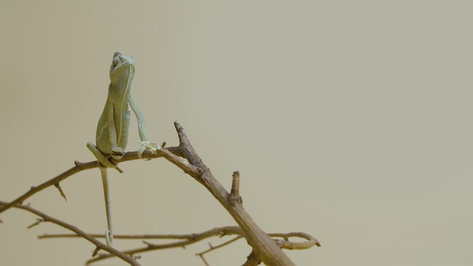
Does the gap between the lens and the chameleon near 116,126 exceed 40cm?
Yes
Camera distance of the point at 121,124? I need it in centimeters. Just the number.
58.9
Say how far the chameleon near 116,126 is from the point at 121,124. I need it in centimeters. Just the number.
0.5
